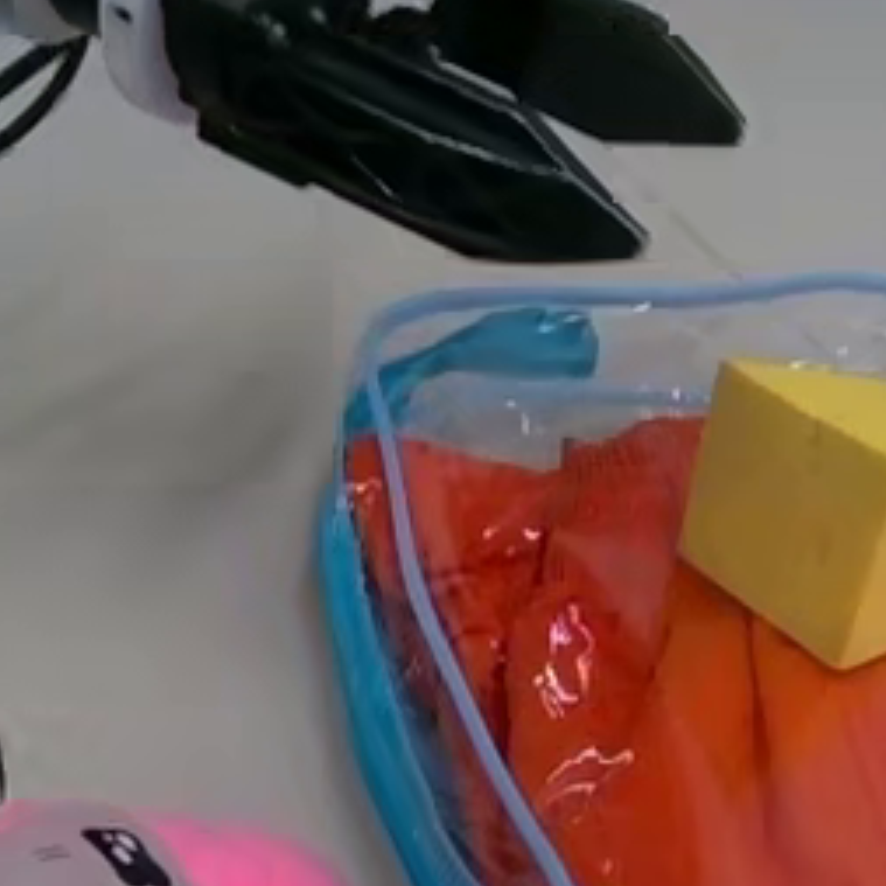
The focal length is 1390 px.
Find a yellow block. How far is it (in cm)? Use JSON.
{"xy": [859, 502], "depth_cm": 26.4}
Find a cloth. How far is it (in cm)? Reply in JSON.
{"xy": [751, 810], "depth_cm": 25.5}
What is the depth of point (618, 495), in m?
0.322
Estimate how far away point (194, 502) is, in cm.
37.1
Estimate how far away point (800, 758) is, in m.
0.265
